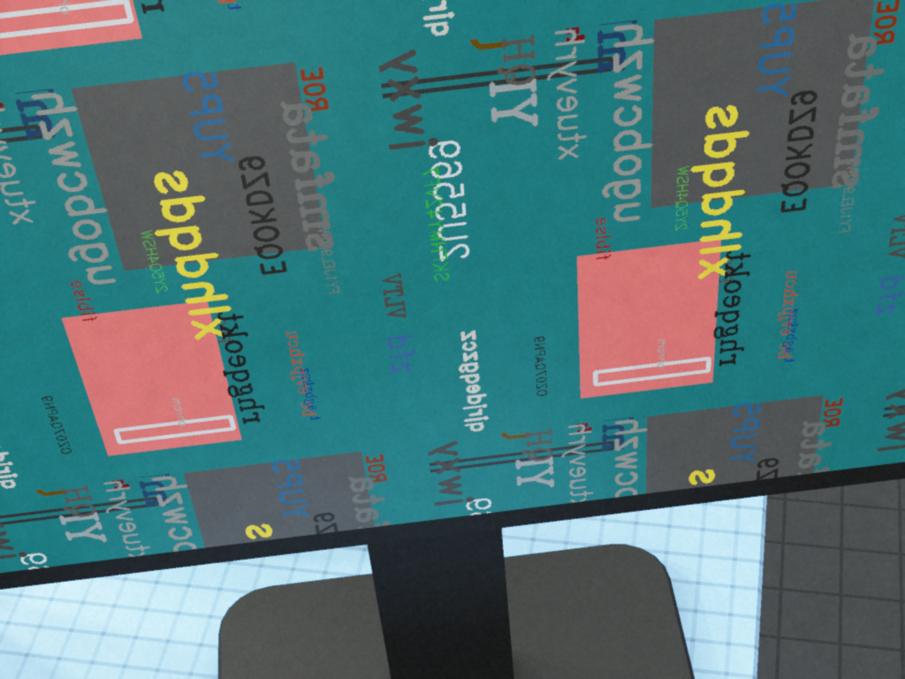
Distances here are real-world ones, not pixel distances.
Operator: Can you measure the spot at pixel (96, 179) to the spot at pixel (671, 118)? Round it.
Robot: ~18 centimeters
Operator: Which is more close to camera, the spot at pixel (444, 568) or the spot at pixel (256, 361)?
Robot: the spot at pixel (256, 361)
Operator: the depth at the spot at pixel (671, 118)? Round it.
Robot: ~50 centimeters
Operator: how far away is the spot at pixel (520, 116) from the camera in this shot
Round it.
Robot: ~49 centimeters
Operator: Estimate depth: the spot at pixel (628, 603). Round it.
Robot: ~76 centimeters
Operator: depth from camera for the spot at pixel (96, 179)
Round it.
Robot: ~49 centimeters
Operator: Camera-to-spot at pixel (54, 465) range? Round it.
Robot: ~58 centimeters
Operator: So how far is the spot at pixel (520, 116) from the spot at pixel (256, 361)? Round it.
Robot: ~13 centimeters
